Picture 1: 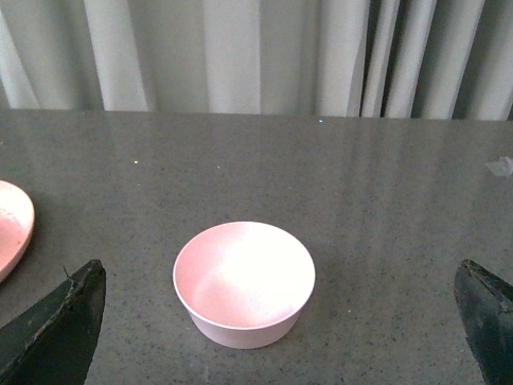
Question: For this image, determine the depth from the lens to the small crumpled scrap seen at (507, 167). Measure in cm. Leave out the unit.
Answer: 59.3

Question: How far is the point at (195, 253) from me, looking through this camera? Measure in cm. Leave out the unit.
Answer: 40.0

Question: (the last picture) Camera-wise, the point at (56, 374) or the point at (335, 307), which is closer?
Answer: point at (56, 374)

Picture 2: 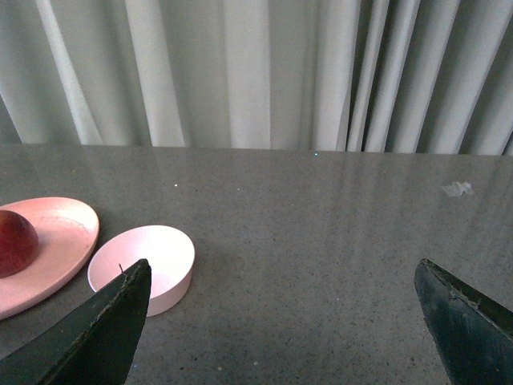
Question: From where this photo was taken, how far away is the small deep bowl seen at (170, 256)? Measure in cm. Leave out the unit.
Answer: 41.7

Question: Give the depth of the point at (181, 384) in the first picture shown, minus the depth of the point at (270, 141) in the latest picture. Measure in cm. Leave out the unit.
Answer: -38.2

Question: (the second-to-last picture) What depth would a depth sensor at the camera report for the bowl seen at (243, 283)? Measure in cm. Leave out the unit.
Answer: 40.5

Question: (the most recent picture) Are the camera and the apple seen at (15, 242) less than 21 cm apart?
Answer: No

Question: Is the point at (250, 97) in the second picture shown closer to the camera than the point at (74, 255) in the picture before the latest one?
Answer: No

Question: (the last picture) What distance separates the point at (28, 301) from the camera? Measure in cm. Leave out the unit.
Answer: 34.9

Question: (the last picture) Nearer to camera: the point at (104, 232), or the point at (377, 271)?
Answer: point at (377, 271)

